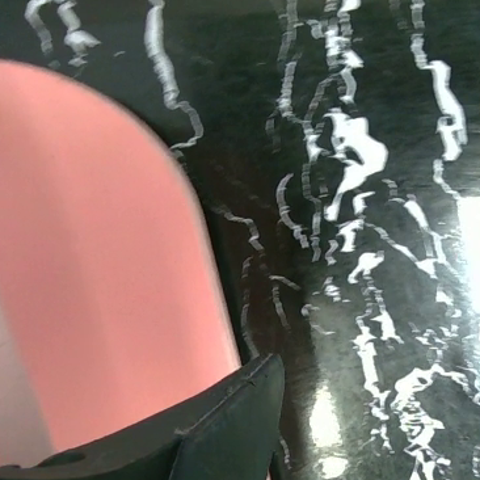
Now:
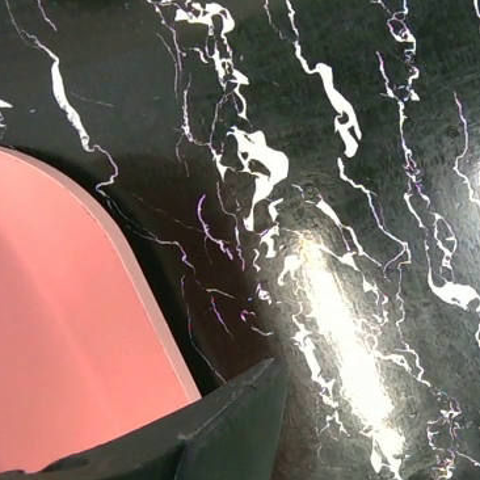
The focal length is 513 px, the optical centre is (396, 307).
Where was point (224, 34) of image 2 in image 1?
[346, 12]
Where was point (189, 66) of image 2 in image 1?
[301, 37]
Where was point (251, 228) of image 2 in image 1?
[332, 218]
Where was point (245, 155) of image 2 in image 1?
[341, 140]
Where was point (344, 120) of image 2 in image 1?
[449, 122]
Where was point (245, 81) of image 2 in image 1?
[359, 64]
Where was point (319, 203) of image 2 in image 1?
[408, 203]
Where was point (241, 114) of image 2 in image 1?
[345, 98]
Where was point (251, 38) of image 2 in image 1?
[373, 22]
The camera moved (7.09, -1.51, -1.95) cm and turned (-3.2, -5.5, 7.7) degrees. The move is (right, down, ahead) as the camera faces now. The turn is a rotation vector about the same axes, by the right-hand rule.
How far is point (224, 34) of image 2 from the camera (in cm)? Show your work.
Same point in image 1: (346, 12)
Lens distortion: small
With the camera's turn undone = (346, 12) rotated by (3.2, 5.5, -7.7) degrees = (352, -18)
Disparity in x = 352 - 224 = 128 px
Pixels from centre = 352 - 396 = -44 px
Depth = (focal length * move right - pixels from centre * move ahead) / disparity = (513 * 7.09 - (-44) * (-1.95)) / 128 = (3637.17 - 85.8) / 128 = 3551.37 / 128 = 27.7 cm
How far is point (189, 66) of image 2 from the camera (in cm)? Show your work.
Same point in image 1: (301, 37)
Lens distortion: small
With the camera's turn undone = (301, 37) rotated by (3.2, 5.5, -7.7) degrees = (311, 17)
Disparity in x = 311 - 189 = 122 px
Pixels from centre = 311 - 396 = -85 px
Depth = (focal length * move right - pixels from centre * move ahead) / disparity = (513 * 7.09 - (-85) * (-1.95)) / 122 = (3637.17 - 165.75) / 122 = 3471.42 / 122 = 28.5 cm
